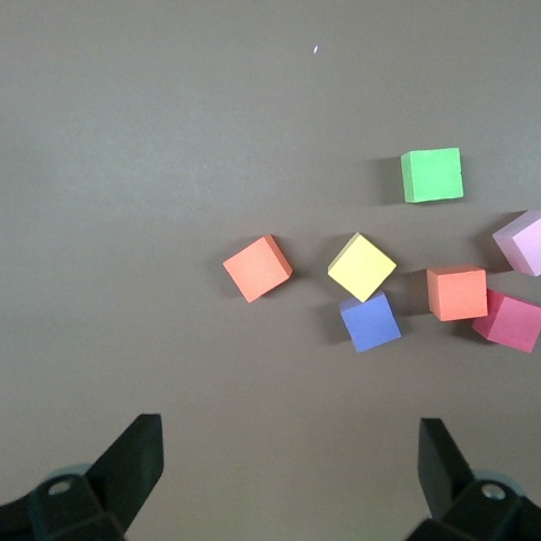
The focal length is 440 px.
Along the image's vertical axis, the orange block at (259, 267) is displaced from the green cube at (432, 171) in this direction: down.
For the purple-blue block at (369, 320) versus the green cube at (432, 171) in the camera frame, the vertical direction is down.
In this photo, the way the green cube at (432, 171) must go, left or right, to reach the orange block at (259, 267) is left.
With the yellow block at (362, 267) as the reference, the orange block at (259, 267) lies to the left in the picture.
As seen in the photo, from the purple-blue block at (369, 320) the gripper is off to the left.
